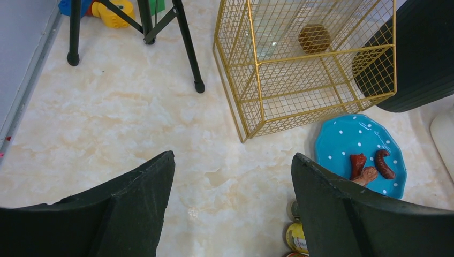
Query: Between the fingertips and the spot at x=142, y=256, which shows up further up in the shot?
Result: the fingertips
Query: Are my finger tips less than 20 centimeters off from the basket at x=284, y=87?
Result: no
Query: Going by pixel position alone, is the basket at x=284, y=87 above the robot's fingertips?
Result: yes
